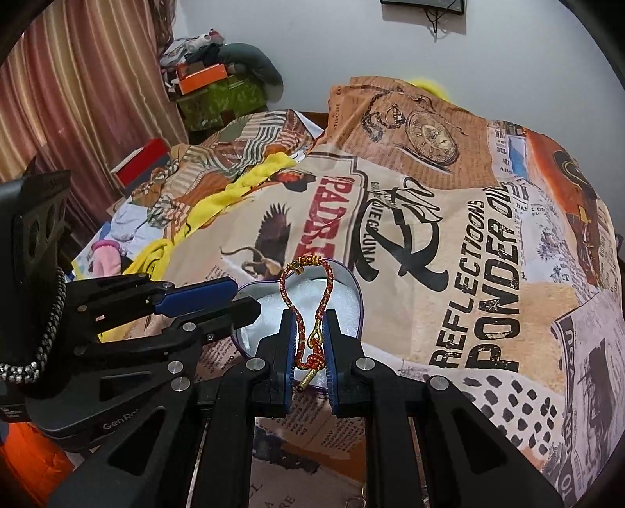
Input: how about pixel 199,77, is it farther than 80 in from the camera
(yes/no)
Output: no
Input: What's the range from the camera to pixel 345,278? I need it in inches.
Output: 7.1 in
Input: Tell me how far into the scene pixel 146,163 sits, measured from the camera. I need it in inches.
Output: 34.0 in
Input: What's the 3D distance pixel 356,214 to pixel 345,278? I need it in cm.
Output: 8.7 cm
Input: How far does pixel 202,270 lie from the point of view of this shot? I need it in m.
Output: 0.221 m
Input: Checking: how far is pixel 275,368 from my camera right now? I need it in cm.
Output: 7.9 cm
